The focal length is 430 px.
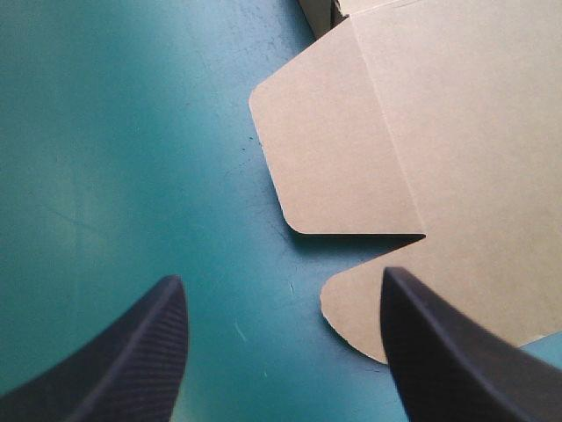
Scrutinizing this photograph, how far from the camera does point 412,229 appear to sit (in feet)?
1.079

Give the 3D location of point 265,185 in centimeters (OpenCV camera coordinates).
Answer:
(-1.1, -0.3, 40.0)

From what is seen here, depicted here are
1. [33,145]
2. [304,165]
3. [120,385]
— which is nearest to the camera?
[120,385]

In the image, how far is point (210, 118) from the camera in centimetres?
43.4

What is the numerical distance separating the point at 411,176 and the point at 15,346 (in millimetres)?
353

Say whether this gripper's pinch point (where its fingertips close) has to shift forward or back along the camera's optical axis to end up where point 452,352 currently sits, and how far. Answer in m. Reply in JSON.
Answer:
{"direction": "back", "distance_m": 0.044}

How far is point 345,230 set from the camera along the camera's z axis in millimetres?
330

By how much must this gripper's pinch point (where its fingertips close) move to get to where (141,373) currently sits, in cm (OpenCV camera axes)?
(-2.8, 0.5, -3.4)

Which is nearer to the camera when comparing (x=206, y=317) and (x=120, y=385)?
(x=120, y=385)

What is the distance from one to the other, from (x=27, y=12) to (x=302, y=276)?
1.457 ft

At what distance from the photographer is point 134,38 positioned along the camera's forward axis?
48.2 centimetres

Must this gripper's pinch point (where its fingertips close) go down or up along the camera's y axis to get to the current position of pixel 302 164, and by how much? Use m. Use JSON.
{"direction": "up", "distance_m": 0.051}

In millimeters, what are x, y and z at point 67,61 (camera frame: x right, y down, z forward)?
(-229, -139, 478)

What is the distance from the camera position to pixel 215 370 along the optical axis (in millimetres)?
345

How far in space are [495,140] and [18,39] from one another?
1.658ft

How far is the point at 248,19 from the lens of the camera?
47.7cm

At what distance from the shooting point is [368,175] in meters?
0.333

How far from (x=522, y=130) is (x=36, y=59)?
48.6 centimetres

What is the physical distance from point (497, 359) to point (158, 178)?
374 mm

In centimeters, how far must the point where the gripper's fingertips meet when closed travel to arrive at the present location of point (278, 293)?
24.9

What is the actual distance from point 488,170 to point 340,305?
0.155 m

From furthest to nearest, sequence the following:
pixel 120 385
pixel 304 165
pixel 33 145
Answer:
pixel 33 145
pixel 304 165
pixel 120 385

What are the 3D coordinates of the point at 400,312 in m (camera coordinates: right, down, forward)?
(0.028, 0.028, 0.101)

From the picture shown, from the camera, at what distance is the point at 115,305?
1.222ft

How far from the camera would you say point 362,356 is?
33.9 cm

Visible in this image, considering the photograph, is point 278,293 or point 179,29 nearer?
point 278,293
